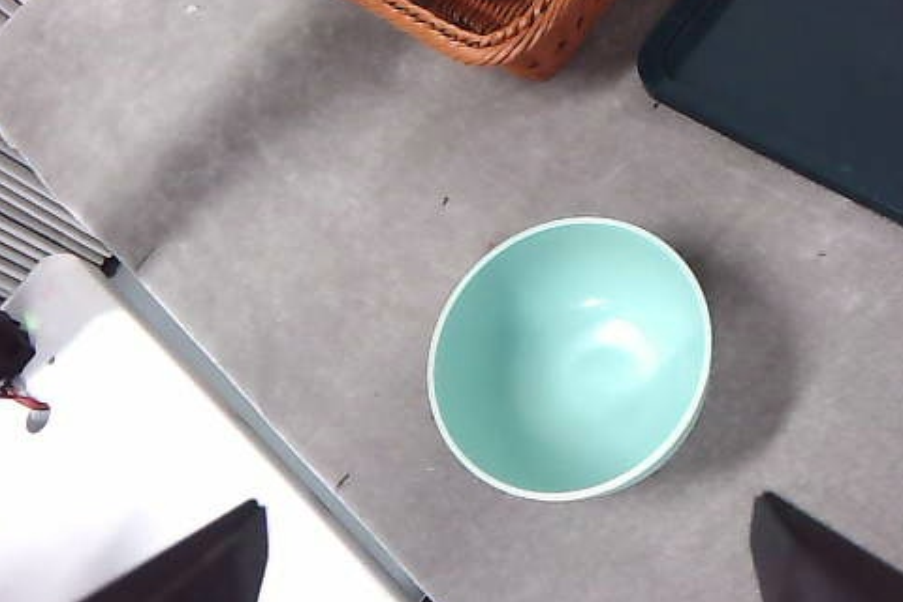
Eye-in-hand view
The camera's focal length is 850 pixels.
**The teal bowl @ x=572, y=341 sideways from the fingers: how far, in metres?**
Right by 0.029 metres.

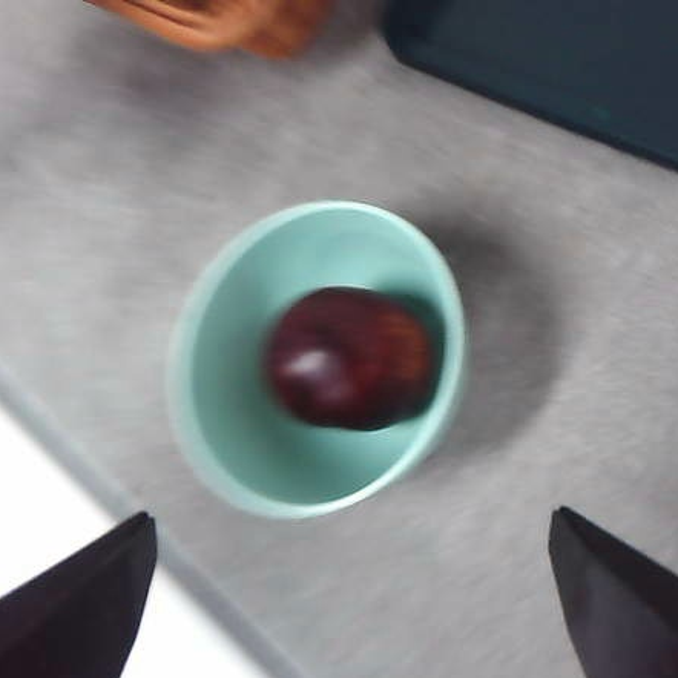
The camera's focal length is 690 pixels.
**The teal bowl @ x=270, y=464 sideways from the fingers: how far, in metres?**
Left by 0.034 metres.

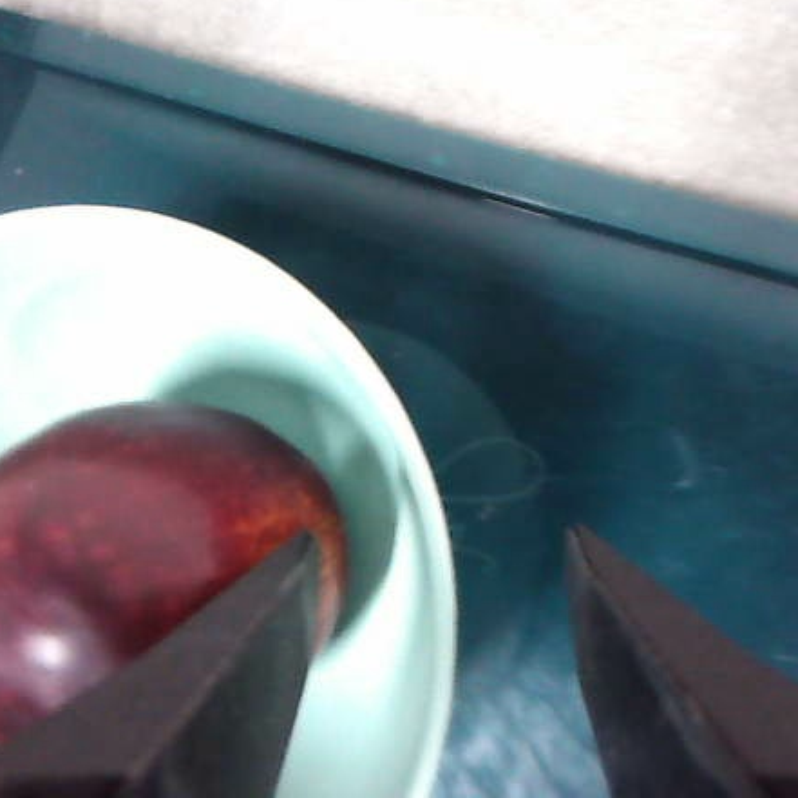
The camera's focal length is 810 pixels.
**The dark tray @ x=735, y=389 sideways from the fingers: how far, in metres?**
Right by 0.056 metres.

